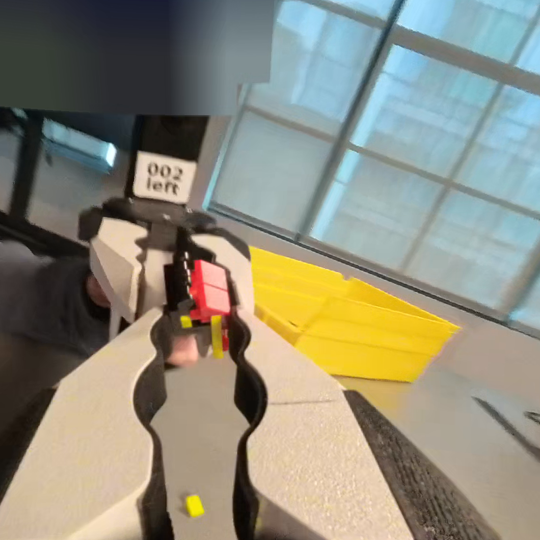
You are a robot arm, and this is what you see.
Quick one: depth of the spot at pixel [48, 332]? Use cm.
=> The camera is 30.9 cm from the spot at pixel [48, 332].
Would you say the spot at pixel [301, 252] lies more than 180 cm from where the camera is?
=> yes
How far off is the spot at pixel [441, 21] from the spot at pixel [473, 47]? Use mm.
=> About 247 mm.
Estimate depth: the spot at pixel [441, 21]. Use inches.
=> 118.5 in from the camera.
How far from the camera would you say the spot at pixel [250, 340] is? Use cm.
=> Depth: 11.2 cm.
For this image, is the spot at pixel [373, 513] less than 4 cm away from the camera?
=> no
